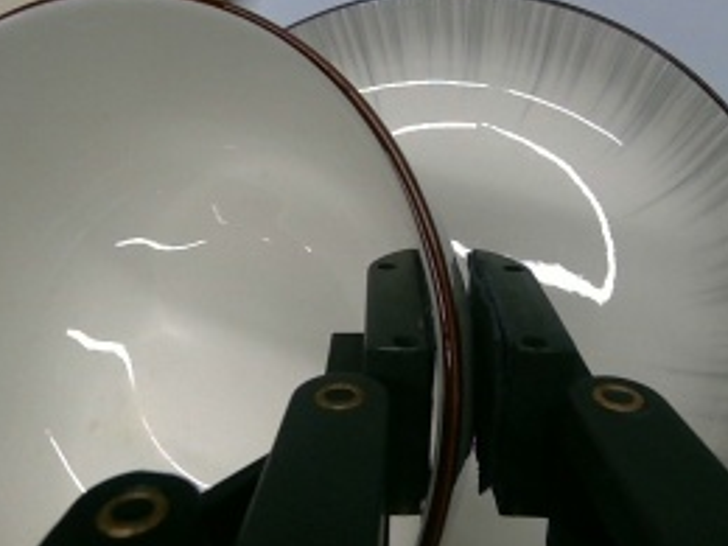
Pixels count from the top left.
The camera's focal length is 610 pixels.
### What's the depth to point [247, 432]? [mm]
167 mm

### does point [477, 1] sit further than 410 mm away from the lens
no

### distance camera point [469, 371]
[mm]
91 mm

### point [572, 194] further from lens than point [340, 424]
yes

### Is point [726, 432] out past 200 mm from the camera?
no

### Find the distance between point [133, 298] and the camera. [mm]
173 mm

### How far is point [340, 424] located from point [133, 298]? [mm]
124 mm

